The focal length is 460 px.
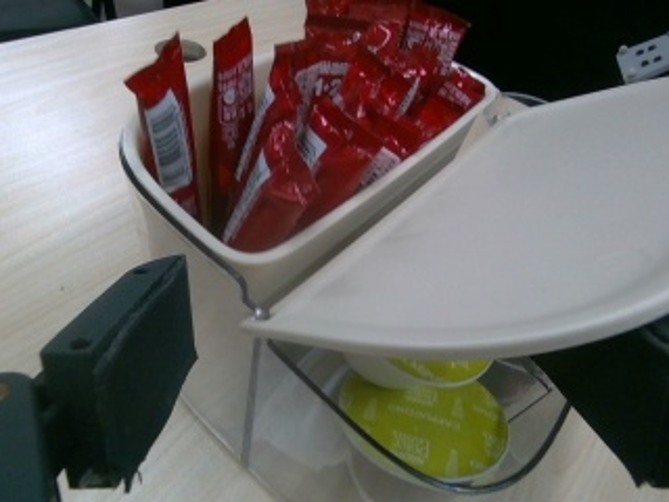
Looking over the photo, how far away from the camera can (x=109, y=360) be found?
2.48 inches

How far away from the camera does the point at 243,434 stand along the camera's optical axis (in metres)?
0.175

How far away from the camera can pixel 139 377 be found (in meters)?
0.072

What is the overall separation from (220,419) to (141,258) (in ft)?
0.411

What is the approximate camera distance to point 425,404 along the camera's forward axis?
0.147 meters

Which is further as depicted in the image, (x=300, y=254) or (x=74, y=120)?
(x=74, y=120)

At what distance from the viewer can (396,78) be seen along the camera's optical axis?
0.167 metres

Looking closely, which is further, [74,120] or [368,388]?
[74,120]

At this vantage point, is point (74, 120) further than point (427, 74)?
Yes

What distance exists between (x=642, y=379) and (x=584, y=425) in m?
0.225

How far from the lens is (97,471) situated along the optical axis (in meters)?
0.065

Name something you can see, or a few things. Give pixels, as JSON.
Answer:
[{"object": "raised white lid", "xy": [544, 229]}]

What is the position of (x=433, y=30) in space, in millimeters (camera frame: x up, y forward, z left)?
(95, 197, -43)

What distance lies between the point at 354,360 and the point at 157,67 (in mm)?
103

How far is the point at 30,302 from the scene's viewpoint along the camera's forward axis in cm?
23.4

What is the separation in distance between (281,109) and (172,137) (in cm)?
3.3

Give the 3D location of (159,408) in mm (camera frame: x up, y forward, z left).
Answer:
(-29, 81, 32)

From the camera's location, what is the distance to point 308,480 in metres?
0.203
